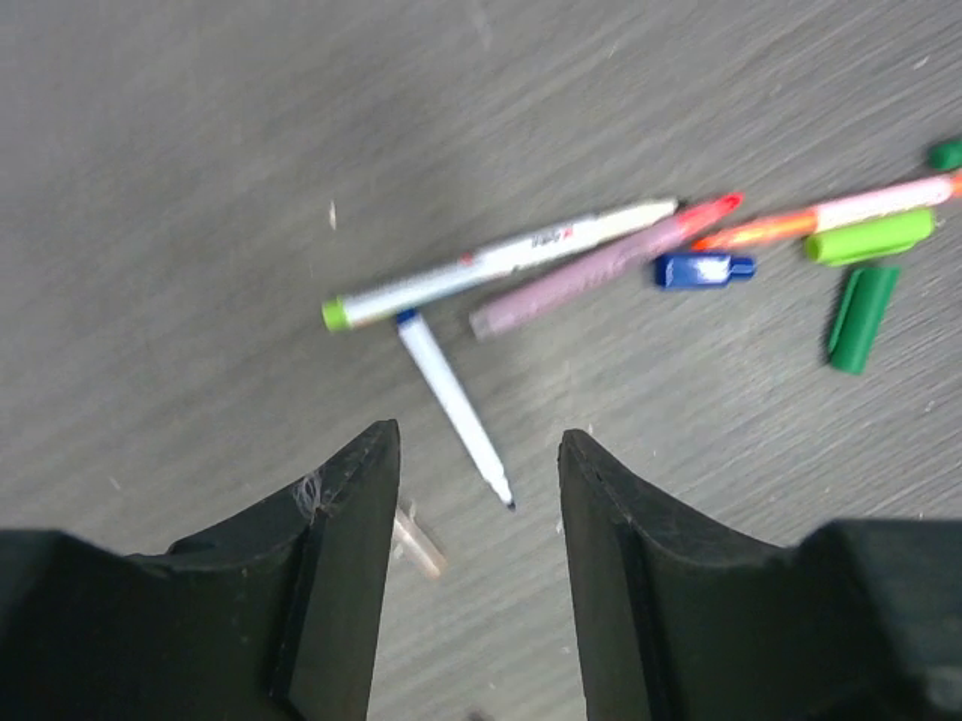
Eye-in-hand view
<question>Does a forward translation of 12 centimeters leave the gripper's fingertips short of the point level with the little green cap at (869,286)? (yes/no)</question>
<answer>no</answer>
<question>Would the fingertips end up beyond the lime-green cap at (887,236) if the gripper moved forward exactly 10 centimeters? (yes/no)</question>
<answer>yes</answer>
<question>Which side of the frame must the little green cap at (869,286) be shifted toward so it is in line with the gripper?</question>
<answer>left</answer>
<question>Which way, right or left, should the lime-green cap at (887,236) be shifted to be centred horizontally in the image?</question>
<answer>left</answer>
